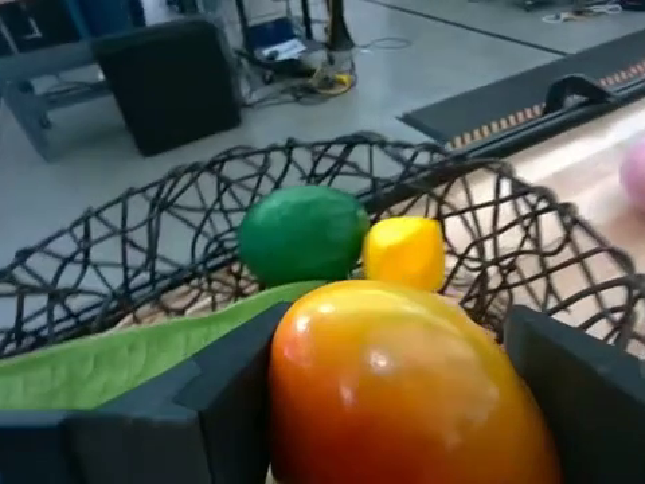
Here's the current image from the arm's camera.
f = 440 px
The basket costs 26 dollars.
Is the spot at pixel <235, 137> or the spot at pixel <288, 332> the nearer one?

spot at pixel <288, 332>

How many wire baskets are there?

One.

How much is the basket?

The basket costs 26 dollars.

is the spot at pixel <272, 93> closer than 600 centimeters to the camera

yes

Is the red-orange mango at <391, 390> nearer to the camera than the long green pod at <105, 356>, or the other way round?

red-orange mango

20 centimeters — is the point at <402, 252> closer than that to the camera?

no

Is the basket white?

No, it's black.

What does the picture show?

A dark gripper holds a shiny orange-red fruit-like object over a black wire basket with green and yellow items, in a room with a grey floor.

